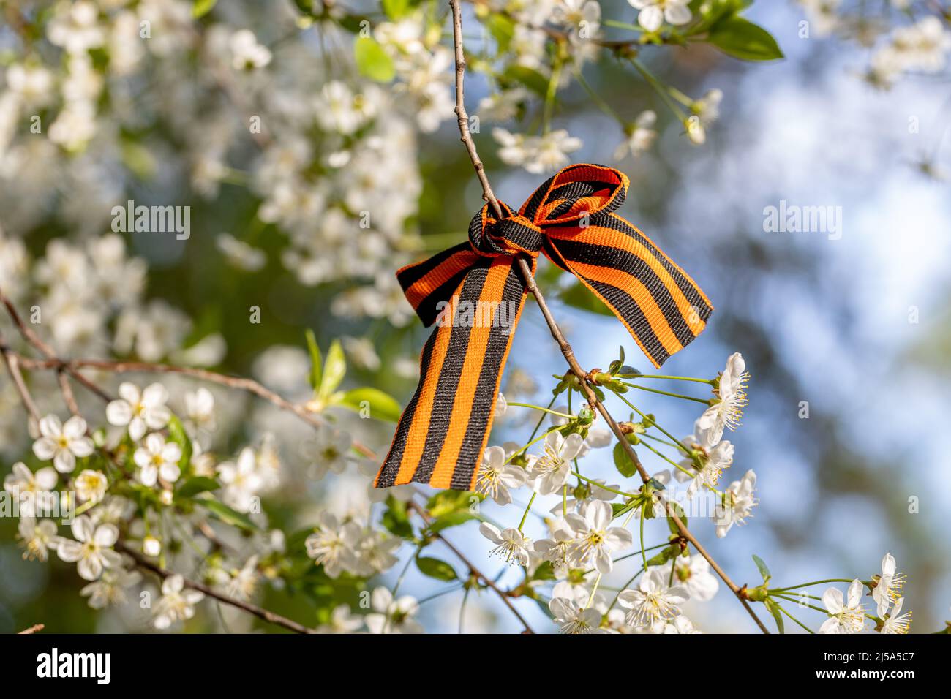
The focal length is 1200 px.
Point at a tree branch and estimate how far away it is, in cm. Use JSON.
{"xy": [216, 594], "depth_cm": 42.4}
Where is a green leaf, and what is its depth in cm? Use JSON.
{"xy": [744, 40], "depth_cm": 45.1}
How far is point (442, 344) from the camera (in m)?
0.36
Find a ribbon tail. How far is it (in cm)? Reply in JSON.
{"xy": [457, 380], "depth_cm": 35.8}
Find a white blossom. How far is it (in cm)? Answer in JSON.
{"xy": [596, 537], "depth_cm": 35.4}
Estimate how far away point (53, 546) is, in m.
0.42
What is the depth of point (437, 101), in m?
0.53
